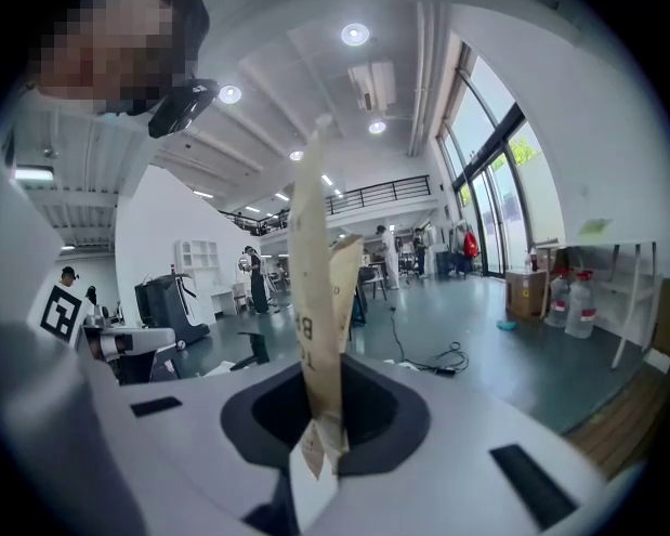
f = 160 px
**What's the range from the camera to the point at (359, 145)? In cm, please. Leave out the unit.**
617

**In three-dimensional space, how far apart are the point at (359, 145) and the point at (274, 342)? In cm, please. Leave out the unit.**
783

**What depth does the camera see the point at (382, 142) at? In cm, please. Leave out the unit.**
594

**What's the range from the camera to the point at (274, 342)? In cm, please. Leave out the unit.**
200

**87 centimetres — is the point at (389, 323) closer than that to the camera? (yes/no)**
No

**What's the z-distance of the point at (406, 145) from the camera? In cm, please. Leave out the unit.**
575

